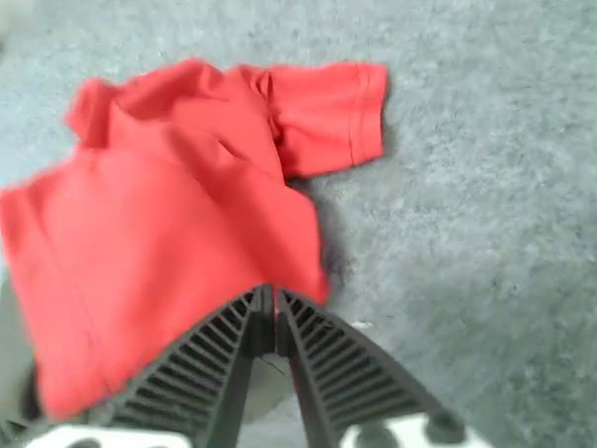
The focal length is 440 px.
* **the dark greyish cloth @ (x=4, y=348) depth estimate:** 180 millimeters
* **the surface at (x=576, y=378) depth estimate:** 184 millimeters
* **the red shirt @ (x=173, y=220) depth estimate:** 177 millimeters
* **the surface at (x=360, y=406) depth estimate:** 83 millimeters
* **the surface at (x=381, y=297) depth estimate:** 222 millimeters
